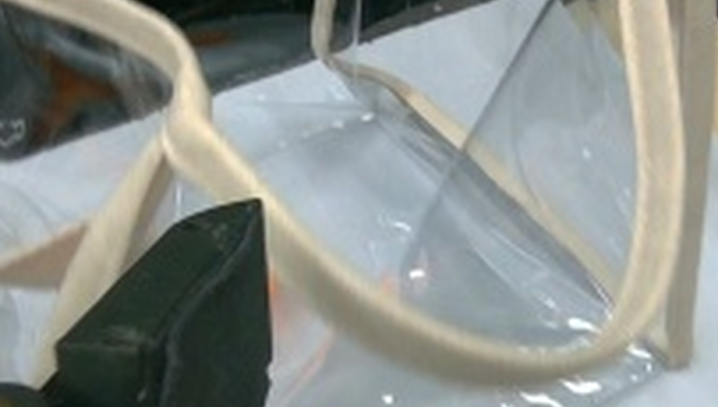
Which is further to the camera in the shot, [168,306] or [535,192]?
[535,192]

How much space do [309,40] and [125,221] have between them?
9.54 inches

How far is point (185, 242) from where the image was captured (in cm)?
9.0

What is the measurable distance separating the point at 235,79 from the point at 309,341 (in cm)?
13.2

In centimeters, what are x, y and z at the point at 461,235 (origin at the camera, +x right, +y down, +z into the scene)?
(4.8, 1.5, 35.4)

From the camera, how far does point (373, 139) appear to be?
406 mm

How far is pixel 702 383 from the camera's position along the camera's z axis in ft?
0.937

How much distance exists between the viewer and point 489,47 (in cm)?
44.8

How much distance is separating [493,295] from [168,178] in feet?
0.700

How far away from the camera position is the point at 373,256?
0.351 m

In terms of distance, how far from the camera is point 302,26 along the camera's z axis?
0.366m

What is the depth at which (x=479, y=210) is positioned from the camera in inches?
14.27

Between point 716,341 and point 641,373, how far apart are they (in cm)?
3.6

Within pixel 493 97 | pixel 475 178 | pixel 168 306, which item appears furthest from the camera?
pixel 493 97

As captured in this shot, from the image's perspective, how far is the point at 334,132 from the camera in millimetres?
412

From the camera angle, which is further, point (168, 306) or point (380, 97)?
point (380, 97)

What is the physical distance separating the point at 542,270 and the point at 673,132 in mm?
200

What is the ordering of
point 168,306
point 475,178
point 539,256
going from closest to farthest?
point 168,306 < point 539,256 < point 475,178

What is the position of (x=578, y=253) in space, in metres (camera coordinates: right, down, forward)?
(0.098, 0.022, 0.332)

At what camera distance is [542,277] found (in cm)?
33.2

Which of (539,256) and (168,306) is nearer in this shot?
(168,306)

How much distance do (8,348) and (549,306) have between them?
0.227 metres

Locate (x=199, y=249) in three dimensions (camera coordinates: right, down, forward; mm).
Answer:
(-17, 5, 87)
